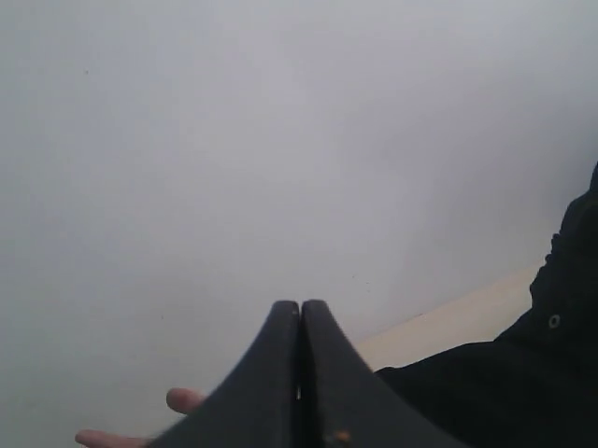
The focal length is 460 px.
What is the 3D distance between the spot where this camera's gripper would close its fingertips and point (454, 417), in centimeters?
27.0

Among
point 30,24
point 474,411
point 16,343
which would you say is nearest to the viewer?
point 474,411

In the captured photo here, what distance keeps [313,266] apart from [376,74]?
11.32 inches

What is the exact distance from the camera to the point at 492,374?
345 millimetres

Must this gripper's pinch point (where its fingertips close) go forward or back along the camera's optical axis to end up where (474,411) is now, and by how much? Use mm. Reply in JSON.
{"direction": "forward", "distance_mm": 211}

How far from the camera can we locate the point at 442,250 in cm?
69.1

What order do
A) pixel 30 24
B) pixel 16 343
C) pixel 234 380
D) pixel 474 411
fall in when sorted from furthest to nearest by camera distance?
pixel 16 343
pixel 30 24
pixel 474 411
pixel 234 380

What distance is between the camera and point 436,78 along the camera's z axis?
0.644 meters

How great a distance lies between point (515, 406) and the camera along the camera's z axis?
1.066 feet

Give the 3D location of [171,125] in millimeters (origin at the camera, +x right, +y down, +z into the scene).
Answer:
(-172, -110, 630)

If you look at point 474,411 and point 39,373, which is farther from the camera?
point 39,373

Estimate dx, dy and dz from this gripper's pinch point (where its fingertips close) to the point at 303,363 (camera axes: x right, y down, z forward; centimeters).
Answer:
(0.2, 0.2, -2.0)

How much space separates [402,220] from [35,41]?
549 mm

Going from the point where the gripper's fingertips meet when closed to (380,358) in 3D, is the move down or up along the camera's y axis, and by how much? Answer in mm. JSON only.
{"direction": "down", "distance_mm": 175}

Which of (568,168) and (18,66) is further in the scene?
(568,168)

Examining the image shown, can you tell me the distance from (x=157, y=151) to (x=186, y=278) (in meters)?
0.186

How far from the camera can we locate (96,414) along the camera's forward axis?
69.5 cm

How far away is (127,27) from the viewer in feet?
1.978

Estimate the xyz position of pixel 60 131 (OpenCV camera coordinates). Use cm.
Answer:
(-31.7, -10.0, 62.1)

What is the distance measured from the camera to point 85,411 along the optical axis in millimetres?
693

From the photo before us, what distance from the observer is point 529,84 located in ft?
2.148

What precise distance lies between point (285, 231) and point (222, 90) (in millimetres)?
215

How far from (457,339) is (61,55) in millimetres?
629

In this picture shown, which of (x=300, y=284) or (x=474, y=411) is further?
(x=300, y=284)

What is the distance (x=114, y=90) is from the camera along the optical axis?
0.617 meters

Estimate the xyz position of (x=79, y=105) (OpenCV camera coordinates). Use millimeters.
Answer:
(-289, -133, 617)

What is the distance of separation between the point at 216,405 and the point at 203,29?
2.002 ft
